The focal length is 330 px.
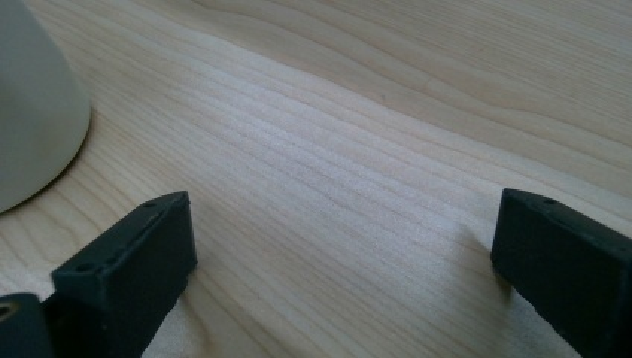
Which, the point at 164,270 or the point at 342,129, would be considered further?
the point at 342,129

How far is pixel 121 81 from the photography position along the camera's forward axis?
132mm

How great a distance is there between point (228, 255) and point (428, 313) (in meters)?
0.06

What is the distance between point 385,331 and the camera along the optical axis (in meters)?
0.09

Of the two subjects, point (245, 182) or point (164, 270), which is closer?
point (164, 270)

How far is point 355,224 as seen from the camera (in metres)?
0.10

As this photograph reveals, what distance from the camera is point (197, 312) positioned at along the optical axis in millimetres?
92

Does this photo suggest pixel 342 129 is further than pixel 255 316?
Yes

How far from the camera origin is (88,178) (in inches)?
4.38

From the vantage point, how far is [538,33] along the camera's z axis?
147mm

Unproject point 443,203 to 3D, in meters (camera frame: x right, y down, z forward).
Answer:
(0.043, 0.008, 0.108)

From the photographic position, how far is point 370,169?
4.48 inches

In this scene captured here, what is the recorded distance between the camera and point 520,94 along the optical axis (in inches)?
5.12

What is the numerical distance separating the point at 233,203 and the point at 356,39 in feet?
0.30

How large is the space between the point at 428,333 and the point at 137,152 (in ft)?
0.37

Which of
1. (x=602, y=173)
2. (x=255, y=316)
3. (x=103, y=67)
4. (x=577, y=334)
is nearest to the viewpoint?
(x=577, y=334)

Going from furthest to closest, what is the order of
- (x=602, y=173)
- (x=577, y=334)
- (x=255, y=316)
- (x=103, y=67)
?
(x=103, y=67)
(x=602, y=173)
(x=255, y=316)
(x=577, y=334)

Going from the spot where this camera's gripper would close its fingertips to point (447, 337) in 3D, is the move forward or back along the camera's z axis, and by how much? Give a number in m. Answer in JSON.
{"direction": "back", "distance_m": 0.023}

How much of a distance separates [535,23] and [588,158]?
2.91 inches

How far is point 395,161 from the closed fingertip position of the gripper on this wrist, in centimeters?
2.3

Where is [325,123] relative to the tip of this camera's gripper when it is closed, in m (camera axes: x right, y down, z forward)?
(-0.005, -0.028, 0.010)

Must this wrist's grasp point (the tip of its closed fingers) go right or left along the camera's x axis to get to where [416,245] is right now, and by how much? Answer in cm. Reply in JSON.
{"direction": "right", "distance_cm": 2.3}

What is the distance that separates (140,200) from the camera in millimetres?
108

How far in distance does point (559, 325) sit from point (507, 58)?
115mm

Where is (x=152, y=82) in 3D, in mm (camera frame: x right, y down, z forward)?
(-66, -39, 131)

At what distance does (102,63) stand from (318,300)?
0.430 ft

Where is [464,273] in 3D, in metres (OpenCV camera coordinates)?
(0.045, 0.029, 0.097)
